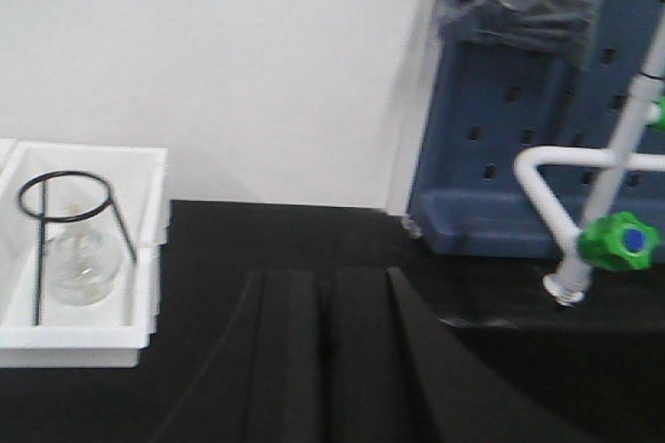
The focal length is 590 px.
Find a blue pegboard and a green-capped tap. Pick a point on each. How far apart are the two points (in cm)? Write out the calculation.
Blue pegboard: at (502, 101), depth ≈ 72.5 cm
Green-capped tap: at (618, 242), depth ≈ 42.7 cm
Difference across the image ≈ 12.8 cm
Depth difference = 72.5 - 42.7 = 29.8 cm
Total distance = √(difference across the image² + depth difference²) = √(12.8² + 29.8²) = 32.4 cm
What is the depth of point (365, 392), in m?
0.085
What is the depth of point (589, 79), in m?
0.723
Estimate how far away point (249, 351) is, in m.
0.090
